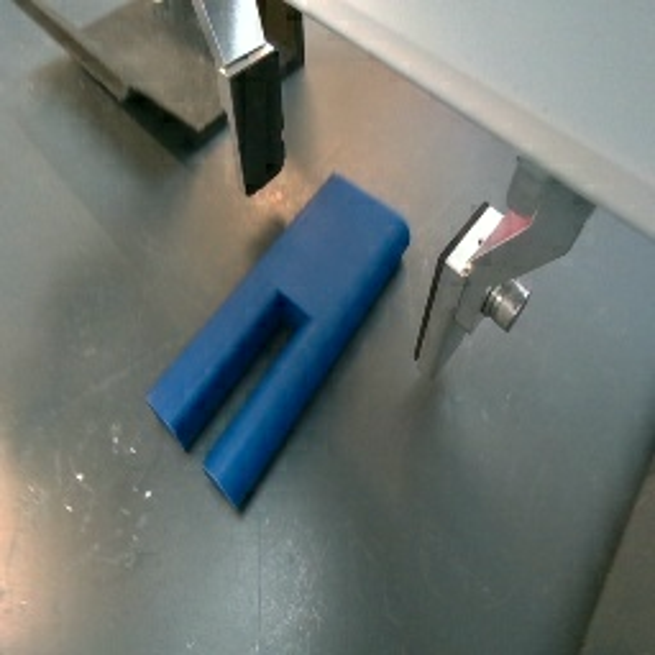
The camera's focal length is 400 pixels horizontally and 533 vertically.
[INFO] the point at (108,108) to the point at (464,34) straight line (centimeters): 21.3
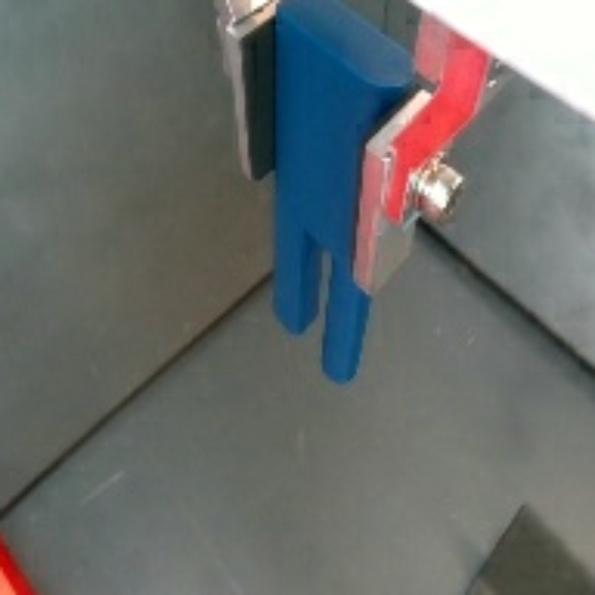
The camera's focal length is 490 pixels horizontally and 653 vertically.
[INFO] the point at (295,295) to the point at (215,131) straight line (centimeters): 19.3
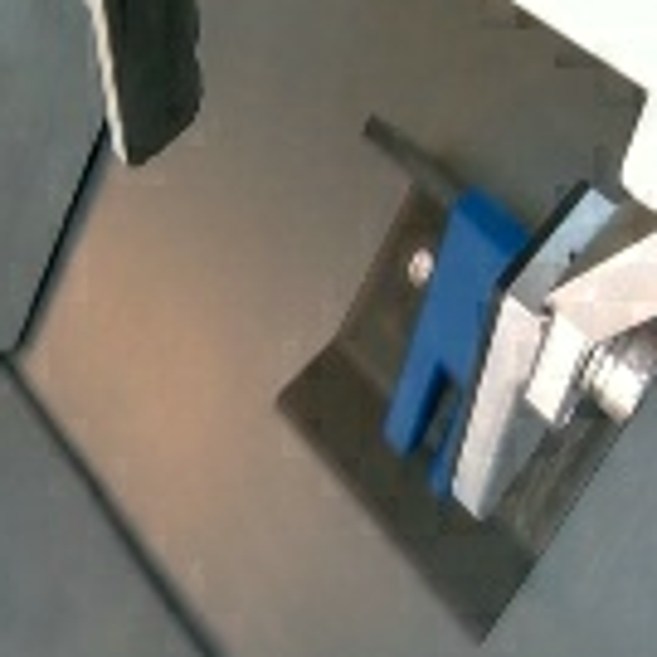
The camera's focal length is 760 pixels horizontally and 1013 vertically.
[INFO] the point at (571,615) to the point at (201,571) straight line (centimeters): 19.2
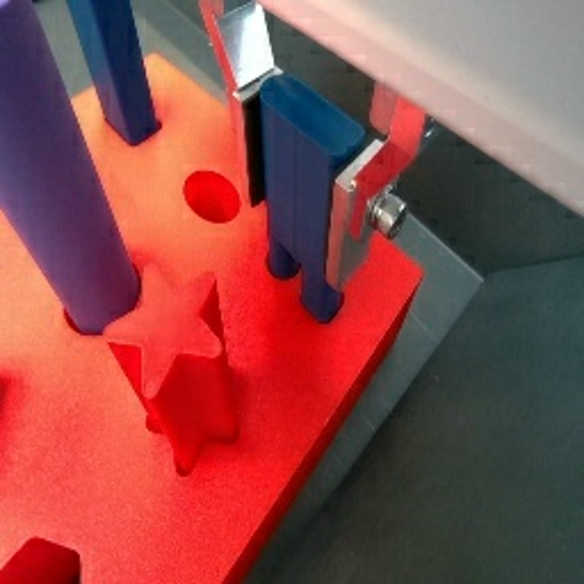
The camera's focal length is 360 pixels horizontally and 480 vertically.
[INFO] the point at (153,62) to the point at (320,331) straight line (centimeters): 20.1
